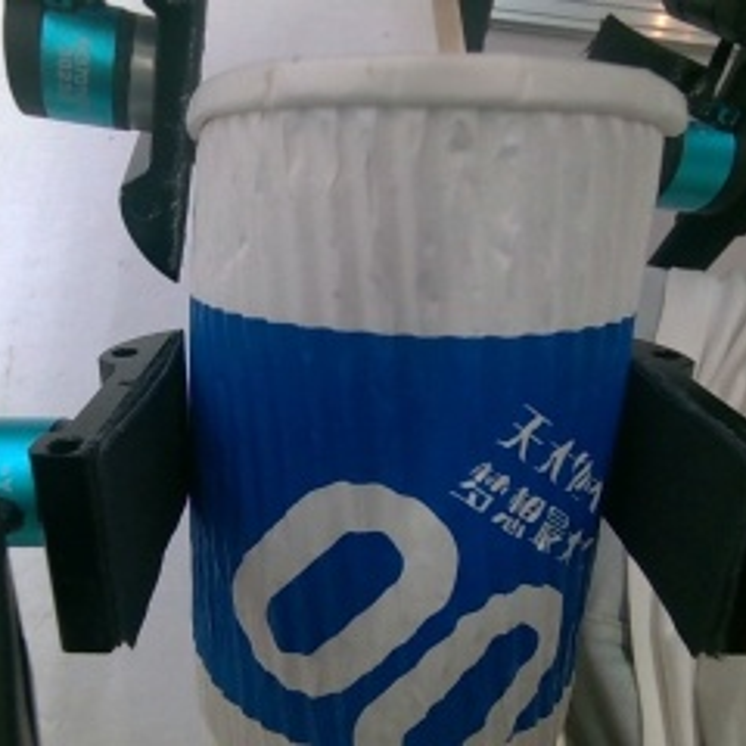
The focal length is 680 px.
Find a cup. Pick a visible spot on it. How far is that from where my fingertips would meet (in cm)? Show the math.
Where the fingertips would meet: at (384, 417), depth ~ 11.4 cm
Cup: at (424, 188), depth ~ 6.5 cm
Ahead = object depth - fingertip depth = 6.5 - 11.4 = -4.9 cm
Right of the fingertips ~ 0.0 cm
Down from the fingertips ~ -2.5 cm
Distance = sqrt(ahead**2 + right**2 + down**2) = sqrt((-4.9)**2 + 0.0**2 + (-2.5)**2) = 5.5 cm
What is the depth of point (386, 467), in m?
0.072
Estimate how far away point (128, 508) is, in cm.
7.6
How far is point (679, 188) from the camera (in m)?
0.104
